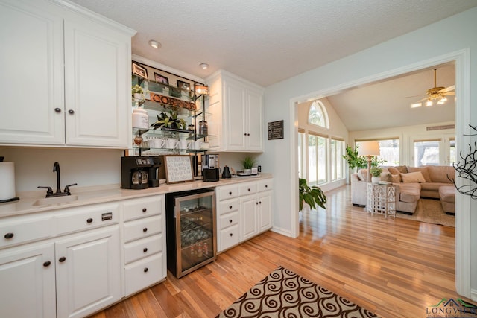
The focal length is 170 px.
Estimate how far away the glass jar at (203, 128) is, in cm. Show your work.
Endpoints: (203, 120), (203, 136)
Actual size ~ 24.3 cm
Size in pixels = 136 - 120 = 16 px
Distance = focal length * actual size / size in pixels = 170 * 24.3 / 16 = 258.2 cm
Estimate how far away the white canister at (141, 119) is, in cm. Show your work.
Endpoints: (140, 107), (140, 129)
Actual size ~ 24.0 cm
Size in pixels = 129 - 107 = 22 px
Distance = focal length * actual size / size in pixels = 170 * 24.0 / 22 = 185.5 cm
